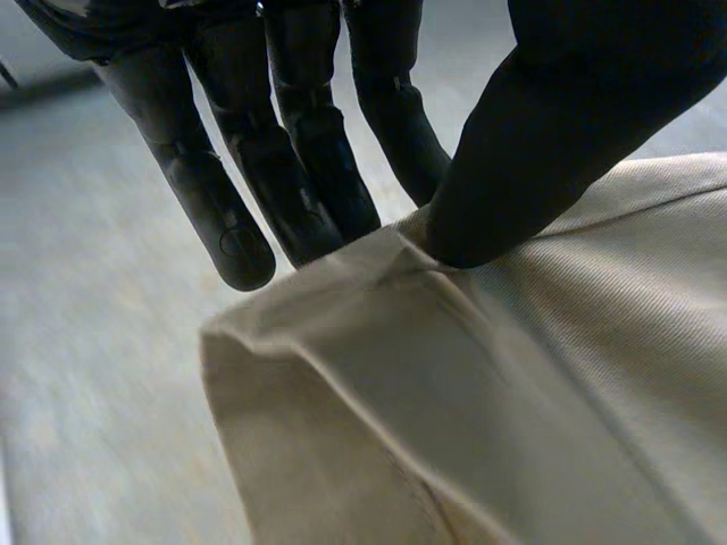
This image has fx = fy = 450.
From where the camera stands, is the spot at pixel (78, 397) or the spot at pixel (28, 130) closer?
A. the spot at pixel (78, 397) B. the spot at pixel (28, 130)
A
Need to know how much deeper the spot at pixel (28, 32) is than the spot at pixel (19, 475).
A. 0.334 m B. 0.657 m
A
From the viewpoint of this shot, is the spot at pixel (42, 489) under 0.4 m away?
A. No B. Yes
A
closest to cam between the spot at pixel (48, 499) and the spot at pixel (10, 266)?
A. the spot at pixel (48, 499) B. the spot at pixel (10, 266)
A
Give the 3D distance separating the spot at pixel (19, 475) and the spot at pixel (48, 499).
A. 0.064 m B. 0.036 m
A
